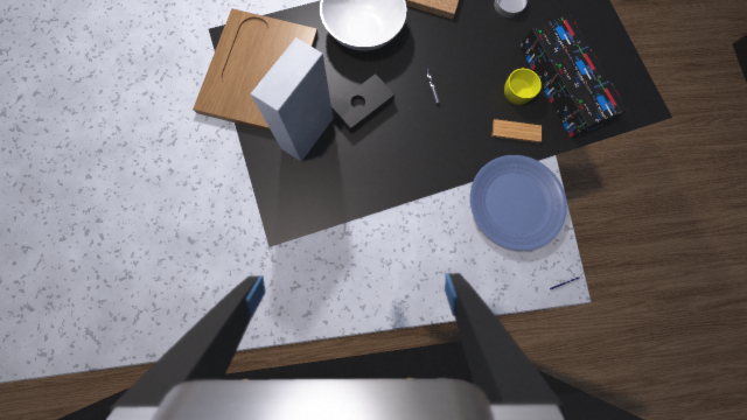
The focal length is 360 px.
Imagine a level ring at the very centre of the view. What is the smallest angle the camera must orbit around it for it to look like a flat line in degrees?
78°.

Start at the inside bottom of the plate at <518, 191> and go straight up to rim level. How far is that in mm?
9 millimetres.

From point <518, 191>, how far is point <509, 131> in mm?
98 millimetres.

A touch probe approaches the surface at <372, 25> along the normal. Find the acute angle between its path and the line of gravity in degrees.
1°.

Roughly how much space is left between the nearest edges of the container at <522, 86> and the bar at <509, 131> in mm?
32 millimetres.

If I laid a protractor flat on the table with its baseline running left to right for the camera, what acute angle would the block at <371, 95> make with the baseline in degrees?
41°.

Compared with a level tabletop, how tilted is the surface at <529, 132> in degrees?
0°.

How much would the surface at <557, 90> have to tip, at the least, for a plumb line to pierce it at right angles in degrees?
90°.

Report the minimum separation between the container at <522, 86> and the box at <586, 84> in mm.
17 millimetres.

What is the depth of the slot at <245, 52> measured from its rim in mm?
4 millimetres.

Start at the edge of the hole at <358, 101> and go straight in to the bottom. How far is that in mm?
12 millimetres.

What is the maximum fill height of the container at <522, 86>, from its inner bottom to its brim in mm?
23 millimetres.

